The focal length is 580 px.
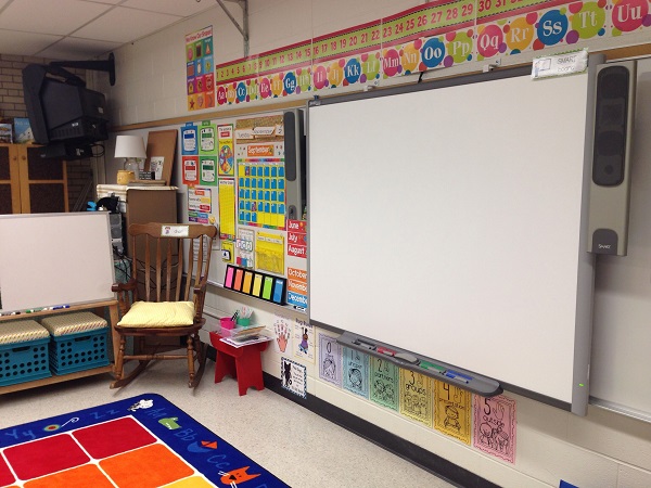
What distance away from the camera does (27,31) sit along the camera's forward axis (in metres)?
4.58

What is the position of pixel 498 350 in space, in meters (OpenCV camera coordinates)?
(0.67, 0.41, 2.22)

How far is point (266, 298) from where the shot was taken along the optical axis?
3.63 m

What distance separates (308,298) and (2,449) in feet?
5.66

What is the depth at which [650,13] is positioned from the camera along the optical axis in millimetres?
1798

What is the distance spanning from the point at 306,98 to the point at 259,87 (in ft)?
1.61

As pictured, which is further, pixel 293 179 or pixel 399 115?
pixel 293 179

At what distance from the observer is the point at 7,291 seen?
136 inches

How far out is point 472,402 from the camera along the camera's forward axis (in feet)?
8.23

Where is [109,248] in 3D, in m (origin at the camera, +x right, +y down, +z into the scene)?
(-1.45, 0.03, 3.85)

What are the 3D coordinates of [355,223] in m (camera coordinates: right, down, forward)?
(0.15, -0.10, 2.80)

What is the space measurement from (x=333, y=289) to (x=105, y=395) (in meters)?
1.74

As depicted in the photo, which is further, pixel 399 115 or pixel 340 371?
pixel 340 371

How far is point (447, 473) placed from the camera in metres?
2.63

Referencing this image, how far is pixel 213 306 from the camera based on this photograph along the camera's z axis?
436 centimetres

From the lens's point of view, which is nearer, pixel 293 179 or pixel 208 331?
pixel 293 179

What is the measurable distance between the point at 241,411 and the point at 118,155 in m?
2.54

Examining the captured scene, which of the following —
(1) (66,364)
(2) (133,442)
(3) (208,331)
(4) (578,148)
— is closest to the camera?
(4) (578,148)

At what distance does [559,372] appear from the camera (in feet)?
6.63

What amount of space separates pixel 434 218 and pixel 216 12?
2389 mm

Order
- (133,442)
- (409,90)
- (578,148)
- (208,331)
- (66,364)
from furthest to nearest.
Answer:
1. (208,331)
2. (66,364)
3. (133,442)
4. (409,90)
5. (578,148)

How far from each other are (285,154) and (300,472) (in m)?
1.64

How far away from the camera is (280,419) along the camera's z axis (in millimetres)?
3312
